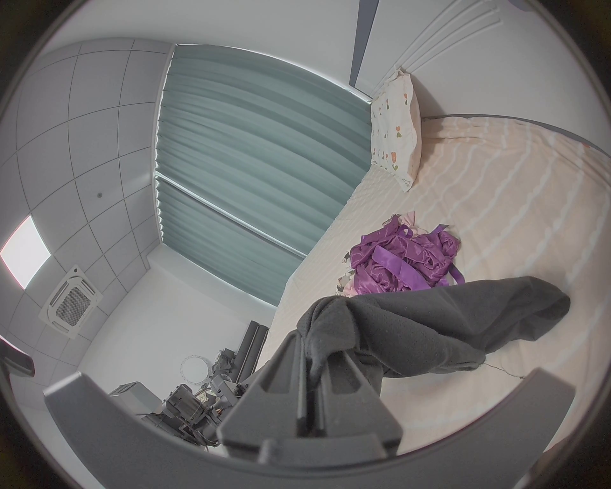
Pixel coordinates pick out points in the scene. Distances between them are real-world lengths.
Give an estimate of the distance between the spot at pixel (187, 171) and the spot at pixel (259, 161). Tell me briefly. About 1.07 m.
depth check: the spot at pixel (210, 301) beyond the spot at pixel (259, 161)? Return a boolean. true
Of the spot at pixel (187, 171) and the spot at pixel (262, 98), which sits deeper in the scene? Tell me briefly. I think the spot at pixel (187, 171).
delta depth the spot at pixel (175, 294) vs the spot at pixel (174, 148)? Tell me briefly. Close to 0.95 m.
